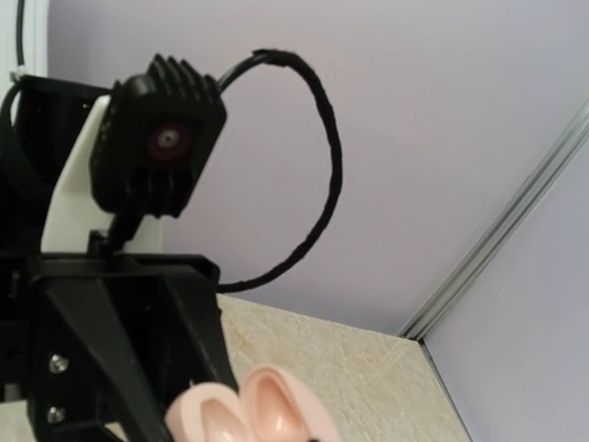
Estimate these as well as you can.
For the surface at (266, 260) and the surface at (179, 169), whose distance to the camera is larger?
A) the surface at (266, 260) B) the surface at (179, 169)
A
Quick one: the surface at (357, 348) nearer the lens than the surface at (110, 250)?
A) Yes B) No
B
So how far away from us is the surface at (516, 402) in this picture?
A) 70 centimetres B) 10 centimetres C) 20 centimetres D) 37 centimetres
A
Which one is less deep in the scene, the surface at (38, 276) or the surface at (492, 145)?
A) the surface at (38, 276) B) the surface at (492, 145)
A
